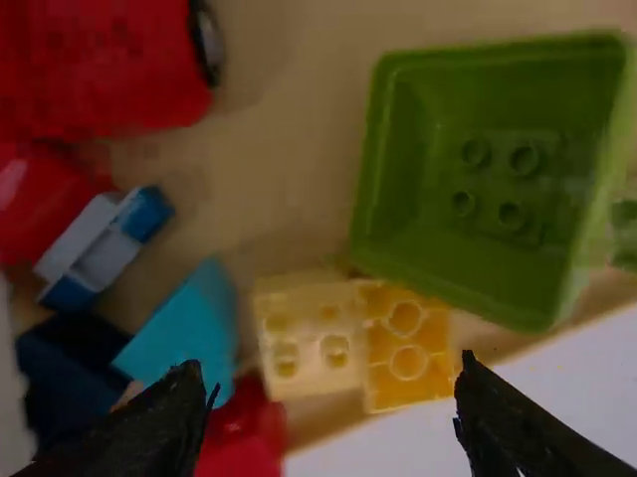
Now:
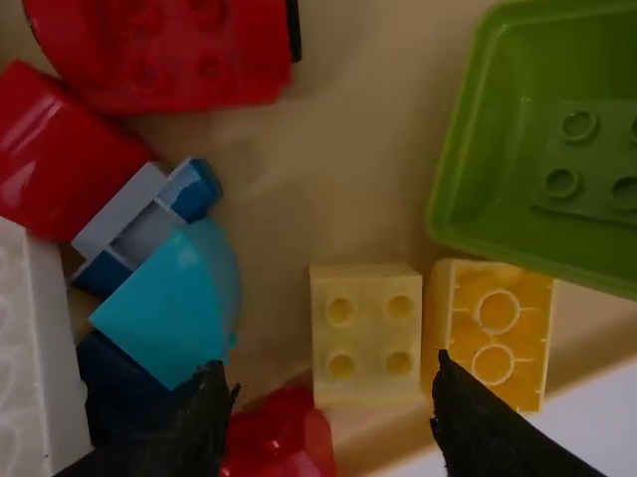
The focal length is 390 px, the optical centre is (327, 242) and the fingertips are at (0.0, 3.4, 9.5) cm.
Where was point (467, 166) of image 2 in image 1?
[380, 193]
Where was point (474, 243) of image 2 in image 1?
[385, 265]
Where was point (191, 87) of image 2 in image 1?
[119, 111]
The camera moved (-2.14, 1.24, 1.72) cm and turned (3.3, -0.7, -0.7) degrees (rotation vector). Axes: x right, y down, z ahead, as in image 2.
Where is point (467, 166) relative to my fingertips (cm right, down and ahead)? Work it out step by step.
Same point in image 1: (380, 193)
Lens distortion: small
Corrected for the turn = (380, 193) rotated by (-3.3, 0.7, 0.7) degrees = (385, 216)
Parallax in x = 385 - 467 = -82 px
Pixels from centre = 385 - 327 = 58 px
Depth = (focal length · move right - pixels from centre · move ahead) / parallax = (390 · (-2.14) - 58 · 1.72) / (-82) = (-834.6 - 99.76) / (-82) = -934.36 / (-82) = 11.4 cm
Right of the camera = (x - centre x) · depth / focal length = (467 - 327) · 11.4 / 390 = 4.1 cm
Down from the camera = (y - centre y) · depth / focal length = (166 - 242) · 11.4 / 390 = -2.2 cm
Offset = (right, down, depth) - fingertips = (4.1, -2.2, 11.4) - (0.0, 3.4, 9.5) = (4.1, -5.6, 1.9) cm
Between the fingers? no
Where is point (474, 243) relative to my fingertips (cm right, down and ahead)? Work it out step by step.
Same point in image 1: (385, 265)
Lens distortion: small
Corrected for the turn = (385, 265) rotated by (-3.3, 0.7, 0.7) degrees = (390, 288)
Parallax in x = 390 - 474 = -84 px
Pixels from centre = 390 - 327 = 63 px
Depth = (focal length · move right - pixels from centre · move ahead) / parallax = (390 · (-2.14) - 63 · 1.72) / (-84) = (-834.6 - 108.36) / (-84) = -942.96 / (-84) = 11.2 cm
Right of the camera = (x - centre x) · depth / focal length = (474 - 327) · 11.2 / 390 = 4.2 cm
Down from the camera = (y - centre y) · depth / focal length = (243 - 242) · 11.2 / 390 = 0.0 cm
Offset = (right, down, depth) - fingertips = (4.2, 0.0, 11.2) - (0.0, 3.4, 9.5) = (4.2, -3.4, 1.7) cm
Between the fingers? no
